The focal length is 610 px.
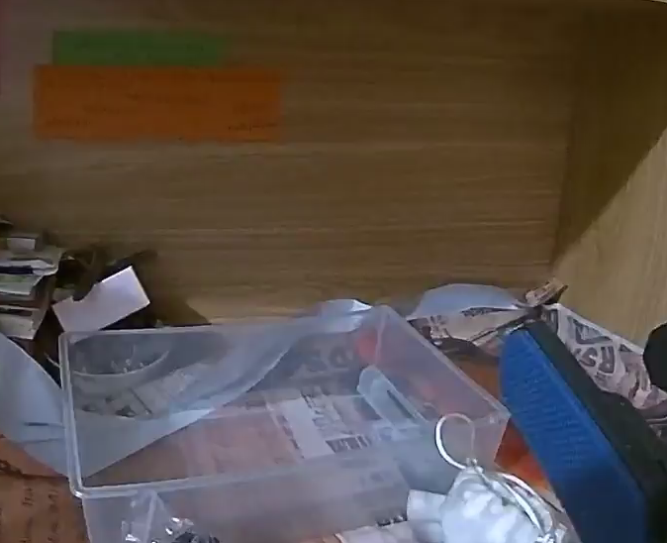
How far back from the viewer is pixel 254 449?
426 mm

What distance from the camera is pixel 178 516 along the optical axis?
268 mm

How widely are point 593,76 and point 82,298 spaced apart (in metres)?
0.52

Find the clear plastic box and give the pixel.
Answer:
[279,427]

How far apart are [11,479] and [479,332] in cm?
48.1

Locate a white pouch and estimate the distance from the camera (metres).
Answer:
(482, 526), 0.273 metres

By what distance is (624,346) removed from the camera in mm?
542

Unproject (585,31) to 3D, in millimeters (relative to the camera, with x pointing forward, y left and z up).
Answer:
(550, -267, 231)

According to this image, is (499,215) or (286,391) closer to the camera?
(286,391)

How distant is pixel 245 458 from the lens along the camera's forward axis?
1.366 feet

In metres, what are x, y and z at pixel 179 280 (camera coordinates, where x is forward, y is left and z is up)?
(0.536, 0.138, -0.010)

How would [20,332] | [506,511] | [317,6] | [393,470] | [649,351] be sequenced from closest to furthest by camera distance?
[649,351], [506,511], [393,470], [20,332], [317,6]

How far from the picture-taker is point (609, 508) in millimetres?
79

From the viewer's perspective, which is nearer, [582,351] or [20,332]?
[20,332]

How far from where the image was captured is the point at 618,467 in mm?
77

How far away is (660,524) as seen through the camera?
0.226 ft

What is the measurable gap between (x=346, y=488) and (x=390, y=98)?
1.132 feet

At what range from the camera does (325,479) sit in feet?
1.06

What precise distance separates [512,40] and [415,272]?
9.82 inches
